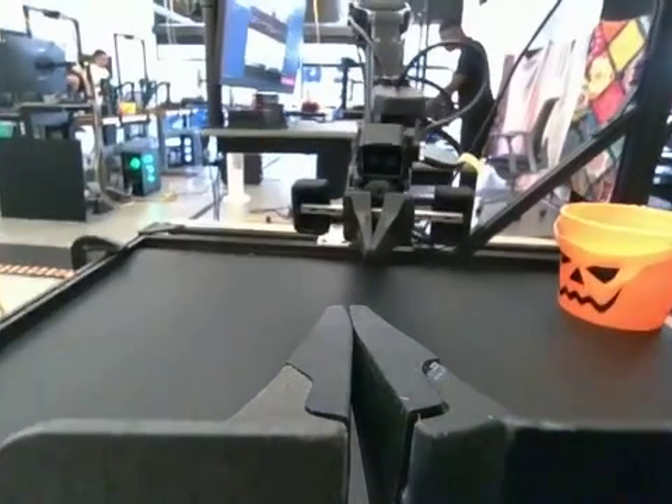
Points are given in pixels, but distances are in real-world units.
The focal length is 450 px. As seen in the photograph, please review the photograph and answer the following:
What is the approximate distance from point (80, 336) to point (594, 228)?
55.3 centimetres

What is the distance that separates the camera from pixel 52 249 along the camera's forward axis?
3325 mm

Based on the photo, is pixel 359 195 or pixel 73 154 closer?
pixel 359 195

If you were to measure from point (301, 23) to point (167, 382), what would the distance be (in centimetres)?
170.3

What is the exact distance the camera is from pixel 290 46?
1.697 meters

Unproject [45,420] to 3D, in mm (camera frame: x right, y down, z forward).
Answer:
(-222, 129, 328)

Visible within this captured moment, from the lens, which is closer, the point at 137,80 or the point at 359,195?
the point at 359,195

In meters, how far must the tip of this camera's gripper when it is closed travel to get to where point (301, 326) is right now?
0.388

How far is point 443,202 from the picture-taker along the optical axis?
0.470 meters

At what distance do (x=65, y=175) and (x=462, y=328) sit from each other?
449.3 cm

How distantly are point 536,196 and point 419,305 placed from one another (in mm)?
272

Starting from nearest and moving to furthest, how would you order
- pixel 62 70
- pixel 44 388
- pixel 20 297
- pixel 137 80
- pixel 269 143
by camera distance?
pixel 44 388 < pixel 269 143 < pixel 20 297 < pixel 62 70 < pixel 137 80

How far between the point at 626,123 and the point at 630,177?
74mm

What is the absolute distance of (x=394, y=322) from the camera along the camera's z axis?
512mm

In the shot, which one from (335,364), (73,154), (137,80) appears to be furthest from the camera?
(137,80)

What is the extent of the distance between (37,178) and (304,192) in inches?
179.74

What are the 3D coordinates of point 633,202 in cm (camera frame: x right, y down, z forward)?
(42.1, -7.1, 66.9)

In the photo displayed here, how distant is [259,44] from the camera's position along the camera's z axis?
141.6 cm

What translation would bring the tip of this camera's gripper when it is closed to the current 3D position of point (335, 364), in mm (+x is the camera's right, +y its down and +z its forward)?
(-3, -1, -35)

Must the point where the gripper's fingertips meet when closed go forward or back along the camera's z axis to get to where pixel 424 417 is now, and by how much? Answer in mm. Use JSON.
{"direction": "back", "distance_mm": 50}

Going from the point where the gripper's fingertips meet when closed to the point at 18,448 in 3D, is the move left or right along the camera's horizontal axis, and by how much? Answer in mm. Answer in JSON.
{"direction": "left", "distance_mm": 27}

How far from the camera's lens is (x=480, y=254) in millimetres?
715

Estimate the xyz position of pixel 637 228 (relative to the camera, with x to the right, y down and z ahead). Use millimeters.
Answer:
(375, -29, 587)

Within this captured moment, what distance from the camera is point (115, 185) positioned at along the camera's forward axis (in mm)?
4982

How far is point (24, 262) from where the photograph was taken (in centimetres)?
304.5

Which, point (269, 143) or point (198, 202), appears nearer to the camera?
point (269, 143)

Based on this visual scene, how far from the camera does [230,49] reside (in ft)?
4.044
